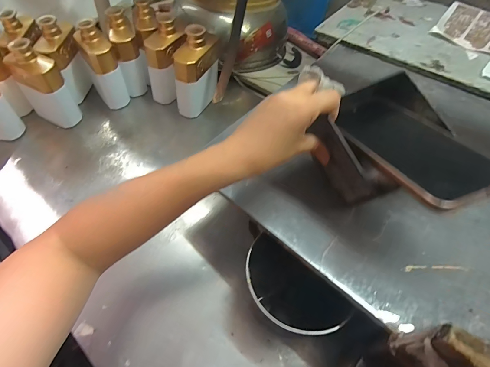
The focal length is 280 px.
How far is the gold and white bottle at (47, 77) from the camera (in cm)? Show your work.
Opposite edges: (14, 40), (71, 127)
Actual span ≈ 21.3 cm
Span in the image = √((71 − 14)² + (127 − 40)²) = 104 px
Depth = focal length × actual span / span in the image = 280 × 21.3 / 104 = 57.3 cm
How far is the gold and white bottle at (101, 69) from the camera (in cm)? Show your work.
Opposite edges: (83, 19), (121, 108)
Actual span ≈ 20.6 cm
Span in the image = √((121 − 83)² + (108 − 19)²) = 97 px
Depth = focal length × actual span / span in the image = 280 × 20.6 / 97 = 59.5 cm
